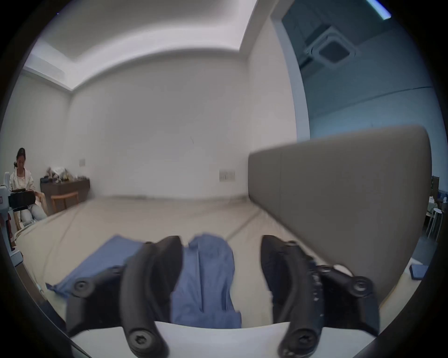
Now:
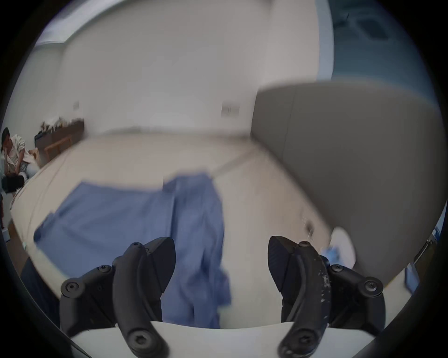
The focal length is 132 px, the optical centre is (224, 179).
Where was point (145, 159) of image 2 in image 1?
[155, 223]
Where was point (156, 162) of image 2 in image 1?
[166, 227]
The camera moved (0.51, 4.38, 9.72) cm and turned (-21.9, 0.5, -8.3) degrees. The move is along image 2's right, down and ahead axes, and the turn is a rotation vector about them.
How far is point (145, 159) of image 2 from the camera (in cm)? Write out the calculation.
In image 1: (155, 223)
Lens distortion: too large to triangulate
Depth: about 71.4 cm
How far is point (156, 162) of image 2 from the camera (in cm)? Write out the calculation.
In image 1: (166, 227)
Lens distortion: too large to triangulate
Depth: about 69.3 cm
